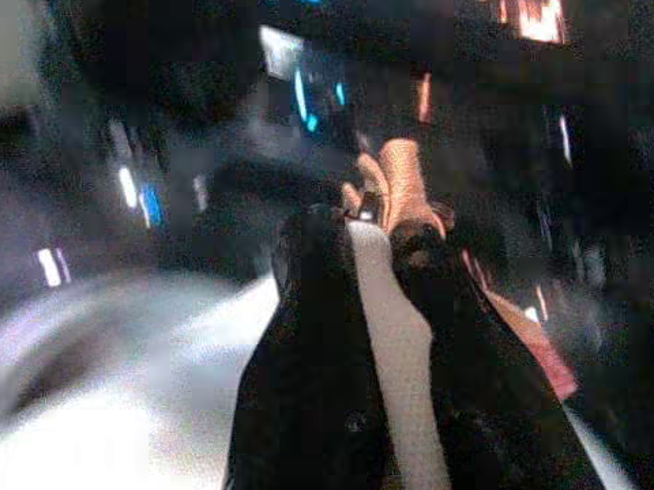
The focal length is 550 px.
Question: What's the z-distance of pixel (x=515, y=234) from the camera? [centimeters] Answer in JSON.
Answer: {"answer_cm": 36.8}

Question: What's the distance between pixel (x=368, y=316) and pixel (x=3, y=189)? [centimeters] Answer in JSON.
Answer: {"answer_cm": 38.0}

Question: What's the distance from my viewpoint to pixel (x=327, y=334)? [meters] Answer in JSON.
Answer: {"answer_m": 0.065}

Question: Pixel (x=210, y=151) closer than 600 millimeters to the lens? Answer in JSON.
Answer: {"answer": true}

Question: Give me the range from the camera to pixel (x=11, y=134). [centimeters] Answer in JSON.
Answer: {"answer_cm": 37.7}

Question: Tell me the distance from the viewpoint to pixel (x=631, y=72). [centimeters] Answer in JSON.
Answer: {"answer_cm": 31.0}

